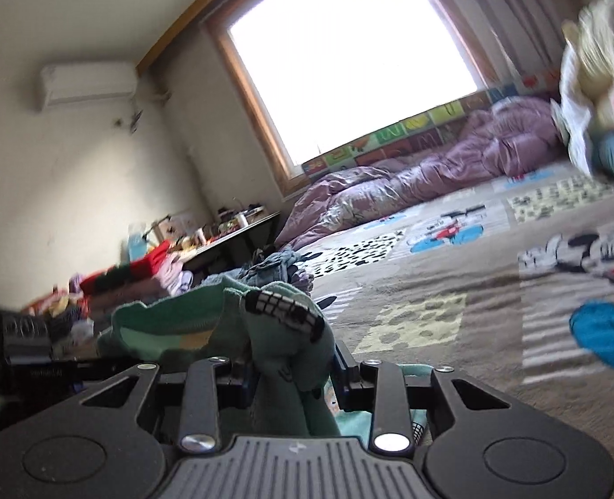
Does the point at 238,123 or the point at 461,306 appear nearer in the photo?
the point at 461,306

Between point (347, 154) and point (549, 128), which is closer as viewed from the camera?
point (549, 128)

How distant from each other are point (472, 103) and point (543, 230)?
4.018ft

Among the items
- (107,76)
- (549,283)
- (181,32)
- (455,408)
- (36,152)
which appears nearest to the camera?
(455,408)

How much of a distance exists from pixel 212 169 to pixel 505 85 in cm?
206.1

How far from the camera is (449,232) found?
2.425ft

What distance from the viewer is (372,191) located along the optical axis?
1.501 meters

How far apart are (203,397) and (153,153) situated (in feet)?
8.366

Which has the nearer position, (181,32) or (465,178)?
(465,178)

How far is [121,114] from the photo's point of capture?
6.761ft

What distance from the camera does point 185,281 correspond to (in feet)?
2.433

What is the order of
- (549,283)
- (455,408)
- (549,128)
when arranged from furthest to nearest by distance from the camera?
(549,128)
(549,283)
(455,408)

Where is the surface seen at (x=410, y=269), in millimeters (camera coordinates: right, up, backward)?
(194, -36, -599)

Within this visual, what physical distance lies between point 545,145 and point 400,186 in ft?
2.244

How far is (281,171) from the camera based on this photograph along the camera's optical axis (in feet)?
6.965

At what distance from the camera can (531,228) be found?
0.515m

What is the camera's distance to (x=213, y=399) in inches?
2.79

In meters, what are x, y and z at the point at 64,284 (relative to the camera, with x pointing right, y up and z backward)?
(-1.403, -0.180, -1.525)

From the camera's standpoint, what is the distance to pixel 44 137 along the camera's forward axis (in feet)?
5.062

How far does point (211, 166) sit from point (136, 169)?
586 mm

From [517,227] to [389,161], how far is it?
3.821 feet

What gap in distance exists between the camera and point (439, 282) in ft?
1.601

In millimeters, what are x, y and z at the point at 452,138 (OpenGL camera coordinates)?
(757, 585, -1532)
